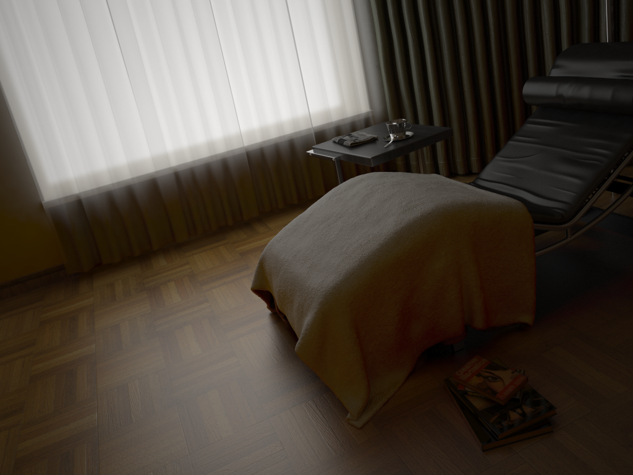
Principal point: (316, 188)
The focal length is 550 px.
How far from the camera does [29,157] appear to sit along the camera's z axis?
2903mm

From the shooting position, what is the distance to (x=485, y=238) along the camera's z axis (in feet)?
5.88

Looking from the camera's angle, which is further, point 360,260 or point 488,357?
point 488,357

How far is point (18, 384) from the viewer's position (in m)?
2.20

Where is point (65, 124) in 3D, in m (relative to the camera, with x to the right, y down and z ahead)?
(-1.35, -0.34, 2.93)

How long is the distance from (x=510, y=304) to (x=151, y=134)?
6.98 feet

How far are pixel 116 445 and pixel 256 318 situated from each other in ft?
2.45

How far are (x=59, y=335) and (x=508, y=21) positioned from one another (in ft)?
9.49

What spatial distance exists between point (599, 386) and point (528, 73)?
2.15m

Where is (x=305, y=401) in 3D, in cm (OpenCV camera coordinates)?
(-3, 69, 176)

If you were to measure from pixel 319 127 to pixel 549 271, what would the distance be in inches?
69.5

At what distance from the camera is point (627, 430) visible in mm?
1412

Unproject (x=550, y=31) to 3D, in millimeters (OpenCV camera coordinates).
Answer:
(1321, -883, 3083)

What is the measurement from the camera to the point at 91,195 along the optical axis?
3047 mm

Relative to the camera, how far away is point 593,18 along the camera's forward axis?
295cm

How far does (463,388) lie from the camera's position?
159 centimetres

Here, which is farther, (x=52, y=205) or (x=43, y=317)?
(x=52, y=205)

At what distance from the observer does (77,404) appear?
6.53ft

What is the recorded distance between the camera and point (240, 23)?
3.16 metres

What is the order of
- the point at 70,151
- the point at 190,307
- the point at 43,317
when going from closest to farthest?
the point at 190,307, the point at 43,317, the point at 70,151

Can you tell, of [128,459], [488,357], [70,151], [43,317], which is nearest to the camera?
[128,459]

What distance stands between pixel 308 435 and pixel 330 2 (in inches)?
101

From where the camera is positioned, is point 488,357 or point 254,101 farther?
point 254,101
